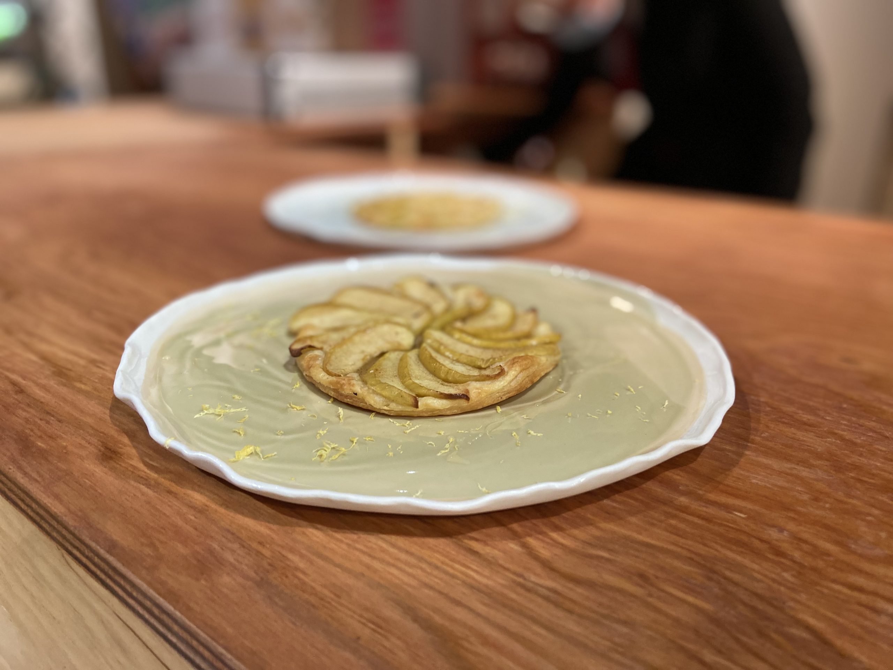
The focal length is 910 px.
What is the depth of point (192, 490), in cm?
36.1
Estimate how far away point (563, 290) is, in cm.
52.5
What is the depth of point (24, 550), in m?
0.355
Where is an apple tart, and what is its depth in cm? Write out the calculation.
Position in the image: (421, 347)
Edge pixels: (292, 344), (560, 352)
Span in pixels = √((560 - 292)² + (352 - 344)²) = 268 px
Actual span ≈ 12.9 cm
Distance from the camera = focal length × actual span / span in pixels = 910 × 12.9 / 268 = 43.8 cm
